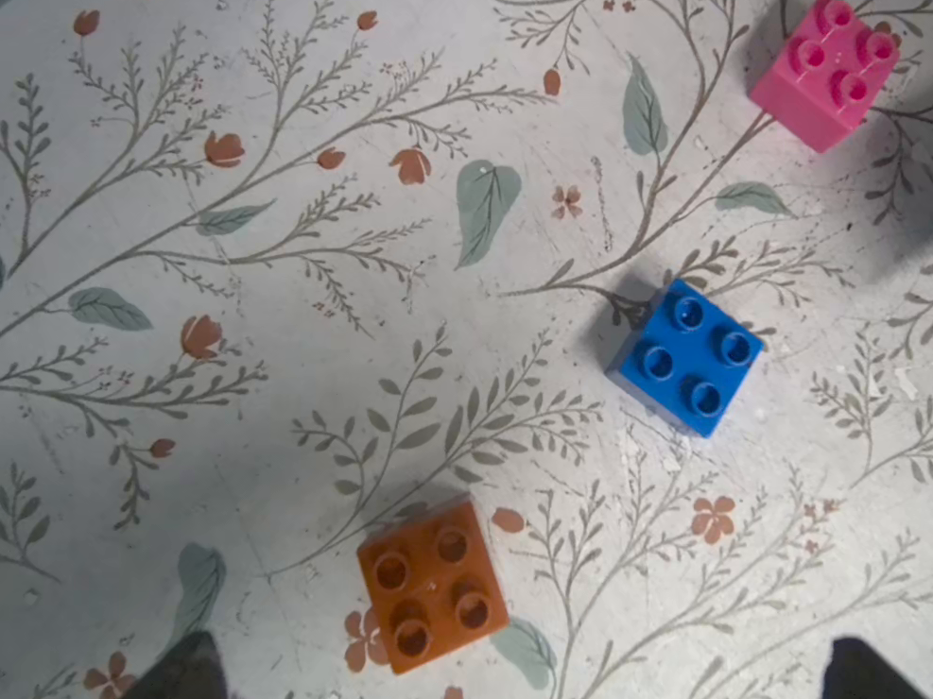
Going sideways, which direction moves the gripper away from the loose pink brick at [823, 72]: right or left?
left

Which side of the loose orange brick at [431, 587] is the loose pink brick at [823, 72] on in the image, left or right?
right

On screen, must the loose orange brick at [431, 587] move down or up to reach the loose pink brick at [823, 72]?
up

